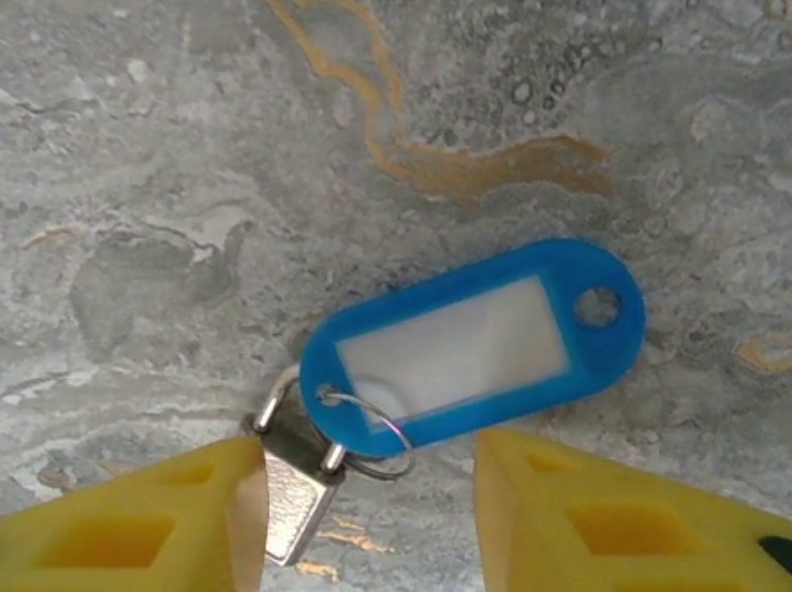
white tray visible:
NO.
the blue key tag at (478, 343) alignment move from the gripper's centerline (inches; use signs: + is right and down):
(+0.6, -0.5)
